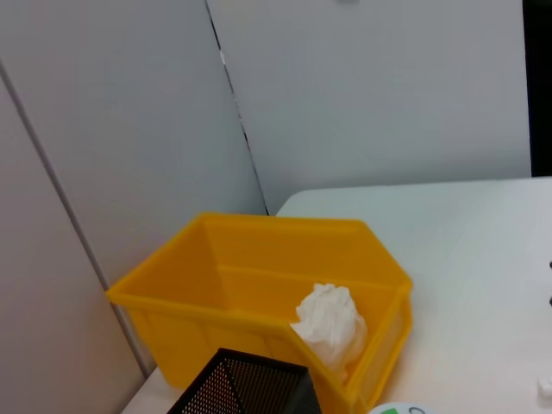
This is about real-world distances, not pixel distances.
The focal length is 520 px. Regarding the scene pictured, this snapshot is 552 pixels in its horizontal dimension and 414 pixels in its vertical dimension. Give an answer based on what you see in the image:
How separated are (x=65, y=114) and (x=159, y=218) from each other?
16.1 centimetres

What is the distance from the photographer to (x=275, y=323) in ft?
1.16

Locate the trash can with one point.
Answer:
(260, 302)

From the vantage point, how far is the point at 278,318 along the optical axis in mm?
536

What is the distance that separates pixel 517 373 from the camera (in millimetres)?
414

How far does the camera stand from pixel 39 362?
421 mm

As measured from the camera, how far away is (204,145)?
2.318ft

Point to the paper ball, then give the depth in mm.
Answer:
(329, 320), 427 mm

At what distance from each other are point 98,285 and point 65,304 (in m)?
0.04

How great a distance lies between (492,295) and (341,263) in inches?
6.05

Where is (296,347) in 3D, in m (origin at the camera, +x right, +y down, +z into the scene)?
(0.017, 0.092, 0.350)

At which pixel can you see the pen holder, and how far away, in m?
[246, 389], 0.367 m

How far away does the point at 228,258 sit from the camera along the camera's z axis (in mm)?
540

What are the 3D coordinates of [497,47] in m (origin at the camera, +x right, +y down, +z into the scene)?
(0.280, -0.200, 0.654)

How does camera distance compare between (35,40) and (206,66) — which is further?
(206,66)

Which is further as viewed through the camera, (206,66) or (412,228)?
(206,66)

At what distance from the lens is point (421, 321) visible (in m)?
0.49

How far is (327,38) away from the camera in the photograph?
0.71 meters

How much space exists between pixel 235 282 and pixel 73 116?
0.22 m
